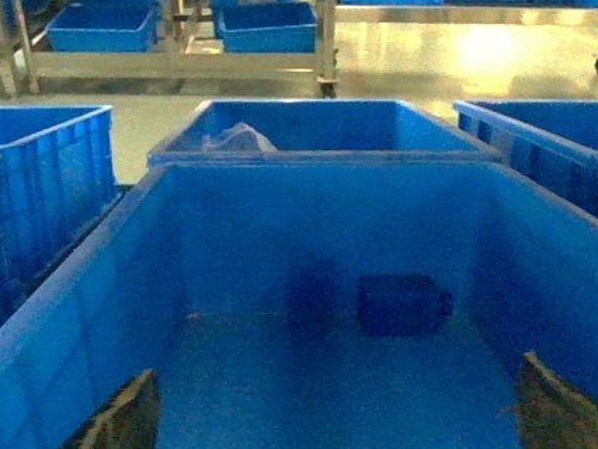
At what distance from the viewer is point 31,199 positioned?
671 millimetres

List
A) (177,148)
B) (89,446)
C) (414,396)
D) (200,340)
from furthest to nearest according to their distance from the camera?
(177,148)
(200,340)
(414,396)
(89,446)

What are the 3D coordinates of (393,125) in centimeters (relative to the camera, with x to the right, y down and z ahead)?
(16.1, -16.9, 98.8)

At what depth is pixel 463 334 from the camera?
0.538 meters

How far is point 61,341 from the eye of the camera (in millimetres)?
257

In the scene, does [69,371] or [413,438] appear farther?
[413,438]

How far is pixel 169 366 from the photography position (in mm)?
491

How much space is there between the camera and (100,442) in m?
0.077

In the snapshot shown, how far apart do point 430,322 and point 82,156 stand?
58.4cm

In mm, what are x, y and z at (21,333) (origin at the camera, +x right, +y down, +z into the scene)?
(-115, 45, 227)

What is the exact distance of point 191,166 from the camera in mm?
534

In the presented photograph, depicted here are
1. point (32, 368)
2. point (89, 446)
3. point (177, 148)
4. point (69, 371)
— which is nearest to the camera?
point (89, 446)

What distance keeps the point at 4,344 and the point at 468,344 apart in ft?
1.363

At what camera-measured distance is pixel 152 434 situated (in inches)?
3.63

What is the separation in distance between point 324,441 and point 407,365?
0.398ft

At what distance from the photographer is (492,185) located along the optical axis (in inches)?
20.55

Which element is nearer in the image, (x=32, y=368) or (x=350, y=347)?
(x=32, y=368)

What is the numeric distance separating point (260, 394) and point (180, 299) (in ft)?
0.453

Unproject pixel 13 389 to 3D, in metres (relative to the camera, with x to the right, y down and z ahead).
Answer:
(-0.110, 0.063, 0.209)

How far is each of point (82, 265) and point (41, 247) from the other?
0.447 m

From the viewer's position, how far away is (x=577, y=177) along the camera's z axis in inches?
23.93

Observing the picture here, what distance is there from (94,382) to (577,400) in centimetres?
27.2

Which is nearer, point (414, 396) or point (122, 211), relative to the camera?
point (122, 211)
